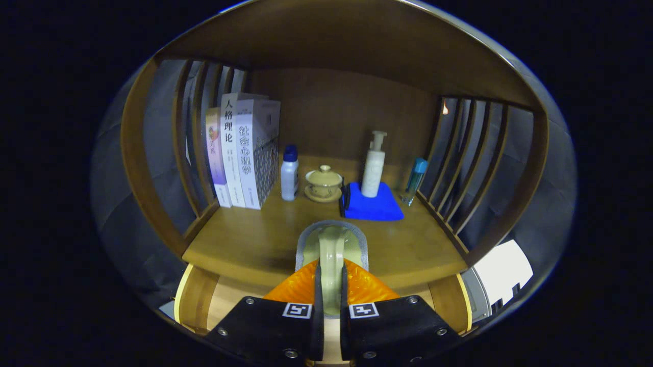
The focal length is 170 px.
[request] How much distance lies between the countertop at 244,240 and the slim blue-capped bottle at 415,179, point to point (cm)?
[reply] approximately 41.2 cm
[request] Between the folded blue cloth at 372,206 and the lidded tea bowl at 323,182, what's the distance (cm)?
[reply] approximately 12.4 cm
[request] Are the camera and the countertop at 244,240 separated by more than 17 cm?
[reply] yes
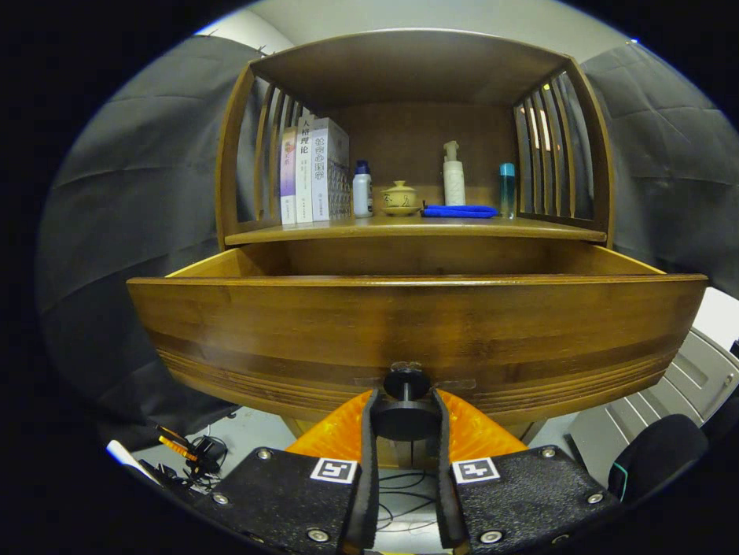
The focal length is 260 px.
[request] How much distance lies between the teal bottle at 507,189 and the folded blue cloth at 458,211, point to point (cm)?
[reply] approximately 16.3 cm
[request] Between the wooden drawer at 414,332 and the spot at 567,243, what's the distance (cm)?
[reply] approximately 33.7 cm
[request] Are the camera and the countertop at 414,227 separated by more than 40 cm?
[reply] no
